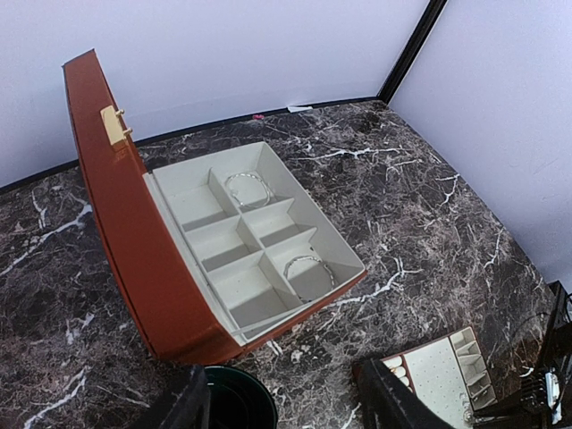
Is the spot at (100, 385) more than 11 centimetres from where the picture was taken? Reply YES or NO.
YES

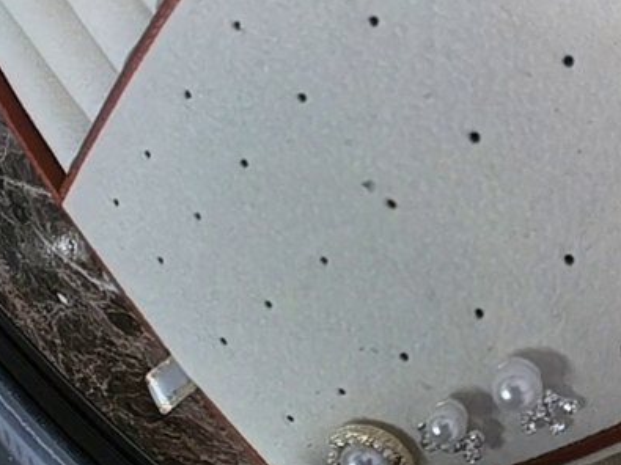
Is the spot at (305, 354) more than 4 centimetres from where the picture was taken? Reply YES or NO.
YES

